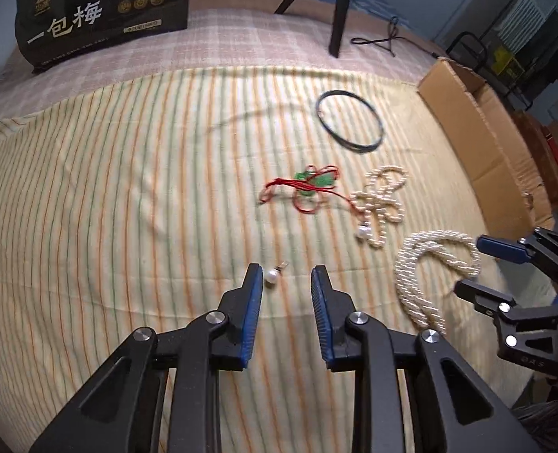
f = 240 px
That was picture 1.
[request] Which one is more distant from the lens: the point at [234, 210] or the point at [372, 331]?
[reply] The point at [234, 210]
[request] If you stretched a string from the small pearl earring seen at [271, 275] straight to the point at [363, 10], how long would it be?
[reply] Roughly 64.5 cm
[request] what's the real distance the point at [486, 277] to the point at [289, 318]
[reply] Roughly 21.6 cm
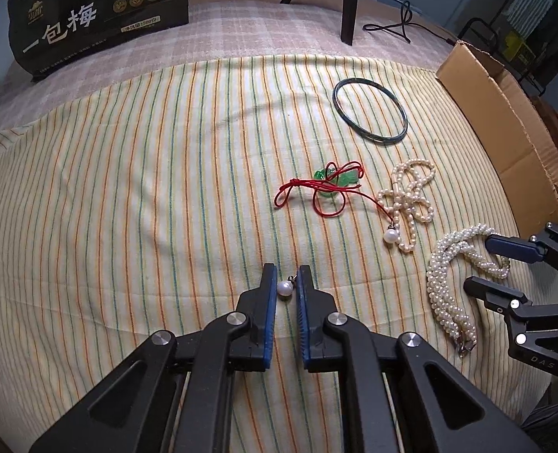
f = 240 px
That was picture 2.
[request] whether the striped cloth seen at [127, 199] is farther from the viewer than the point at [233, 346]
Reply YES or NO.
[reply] YES
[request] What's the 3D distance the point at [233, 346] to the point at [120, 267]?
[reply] Roughly 8.2 cm
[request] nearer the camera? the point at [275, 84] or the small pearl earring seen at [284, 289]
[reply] The small pearl earring seen at [284, 289]
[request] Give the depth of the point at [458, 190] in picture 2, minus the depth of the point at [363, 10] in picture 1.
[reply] -22.9 cm
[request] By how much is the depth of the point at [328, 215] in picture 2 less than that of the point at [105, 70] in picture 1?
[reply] 2.2 cm
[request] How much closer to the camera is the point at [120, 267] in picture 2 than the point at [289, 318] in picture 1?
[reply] 2.4 cm
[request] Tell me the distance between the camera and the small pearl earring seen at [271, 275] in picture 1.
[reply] Roughly 13.6 cm
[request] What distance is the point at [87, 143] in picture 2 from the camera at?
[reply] Roughly 12.4 cm
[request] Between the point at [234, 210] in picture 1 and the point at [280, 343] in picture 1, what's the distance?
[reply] Roughly 8.3 cm
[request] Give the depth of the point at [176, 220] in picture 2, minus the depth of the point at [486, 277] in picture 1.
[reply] -5.8 cm
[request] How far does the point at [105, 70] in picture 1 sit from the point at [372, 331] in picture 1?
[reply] Roughly 29.0 cm
